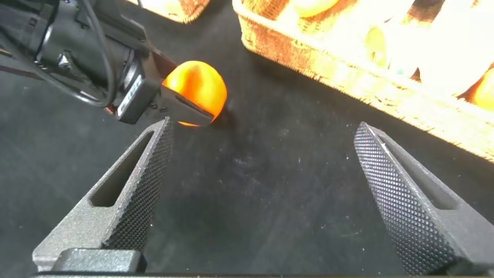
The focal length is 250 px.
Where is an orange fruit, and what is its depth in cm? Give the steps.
Pixel: (194, 79)
Edge pixels: (176, 67), (224, 103)
Size in pixels = √((224 − 176)² + (103 − 67)²) = 60 px
True size ≈ 6.3 cm
Depth = focal length × true size ÷ size in pixels = 250 × 6.3 ÷ 60 = 26.2 cm
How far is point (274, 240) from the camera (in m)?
0.278
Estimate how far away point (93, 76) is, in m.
0.207
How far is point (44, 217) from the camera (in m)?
0.329
